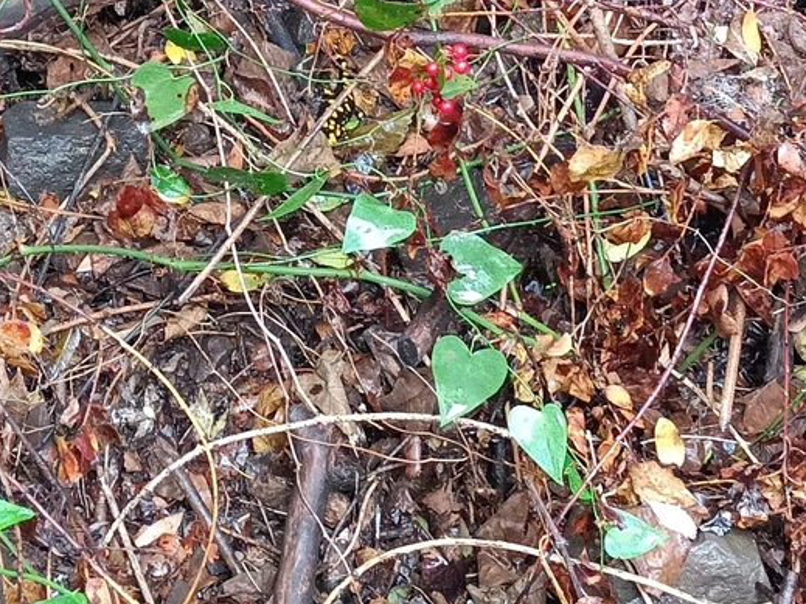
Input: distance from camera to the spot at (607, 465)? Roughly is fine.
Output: About 607mm
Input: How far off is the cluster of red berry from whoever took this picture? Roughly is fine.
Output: About 601mm
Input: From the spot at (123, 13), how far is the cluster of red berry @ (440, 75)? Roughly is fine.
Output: About 176mm
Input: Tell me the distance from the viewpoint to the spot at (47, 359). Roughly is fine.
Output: About 647mm
